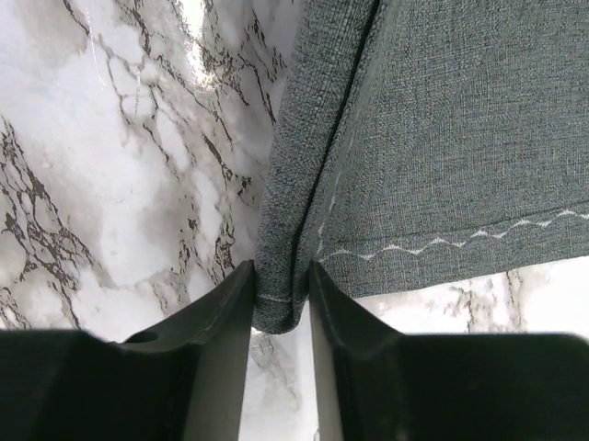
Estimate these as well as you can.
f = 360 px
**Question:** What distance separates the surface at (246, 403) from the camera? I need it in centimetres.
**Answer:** 17.8

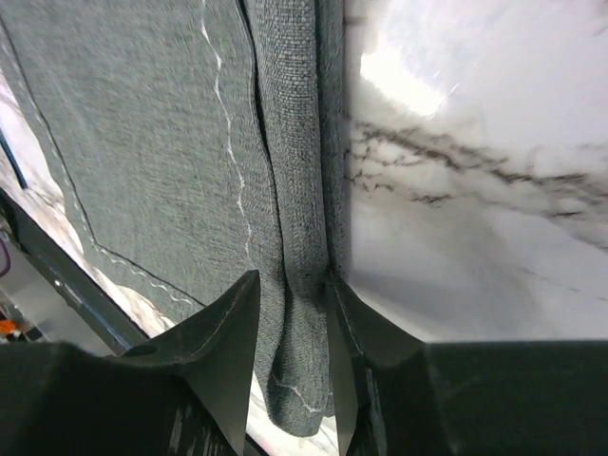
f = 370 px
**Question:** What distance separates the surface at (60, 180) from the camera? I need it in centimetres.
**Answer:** 28.2

